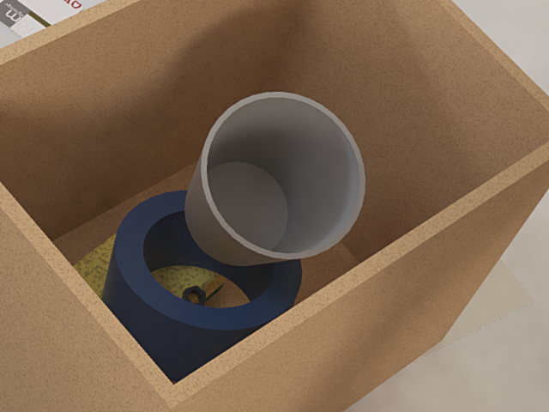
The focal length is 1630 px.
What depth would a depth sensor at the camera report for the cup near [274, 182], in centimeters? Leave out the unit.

93.8

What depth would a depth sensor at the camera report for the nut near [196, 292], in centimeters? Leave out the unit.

96.7

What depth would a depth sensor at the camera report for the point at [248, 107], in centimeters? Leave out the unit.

86.2

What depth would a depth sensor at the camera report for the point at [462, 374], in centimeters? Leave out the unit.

103.6

